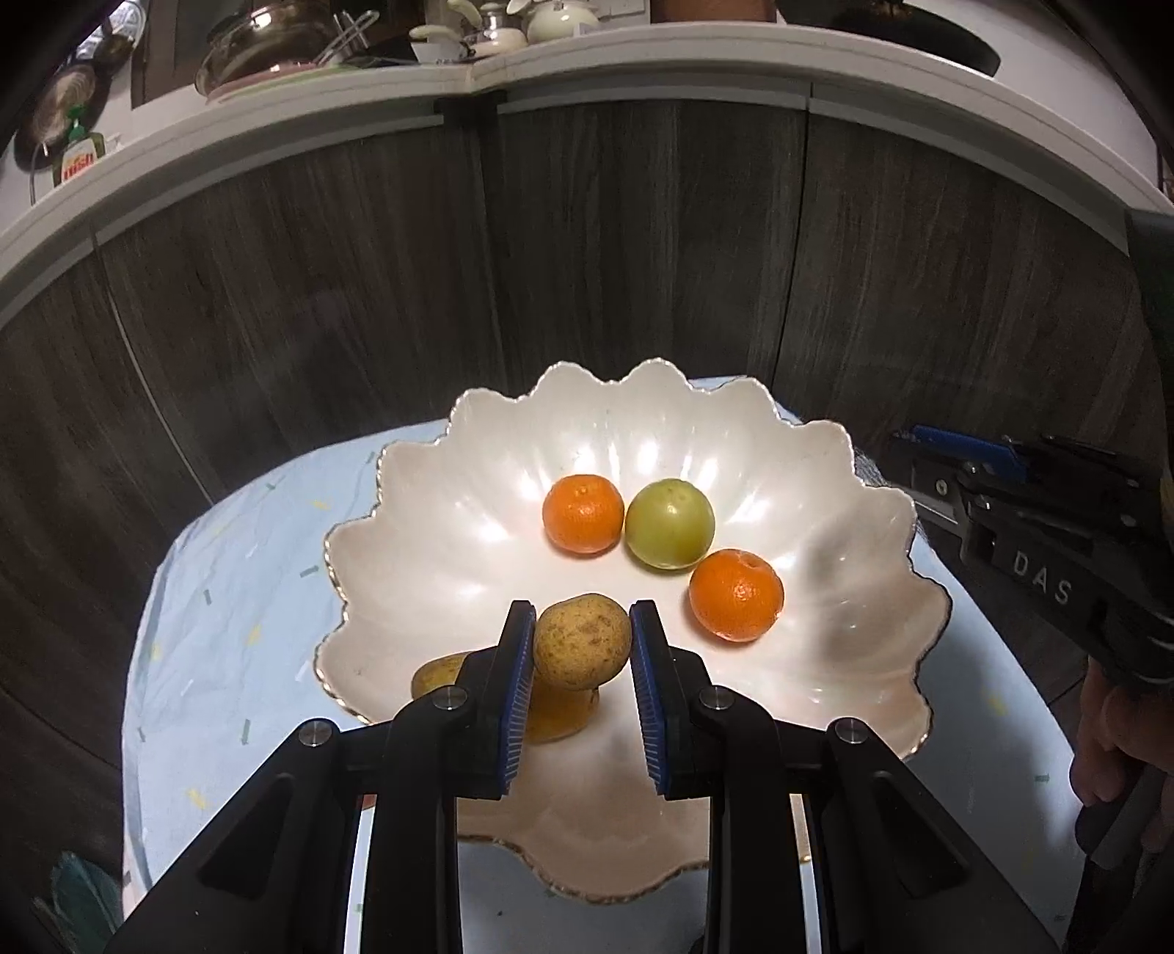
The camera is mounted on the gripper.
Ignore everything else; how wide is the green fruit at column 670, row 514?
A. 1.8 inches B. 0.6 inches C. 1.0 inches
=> A. 1.8 inches
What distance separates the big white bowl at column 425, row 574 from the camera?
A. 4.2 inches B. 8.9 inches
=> B. 8.9 inches
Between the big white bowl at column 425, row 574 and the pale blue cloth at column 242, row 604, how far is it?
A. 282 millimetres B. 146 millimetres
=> B. 146 millimetres
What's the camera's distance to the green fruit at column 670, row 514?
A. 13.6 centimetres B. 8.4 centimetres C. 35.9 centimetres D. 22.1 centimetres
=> D. 22.1 centimetres
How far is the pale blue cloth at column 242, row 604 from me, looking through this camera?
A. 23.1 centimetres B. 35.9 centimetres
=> A. 23.1 centimetres
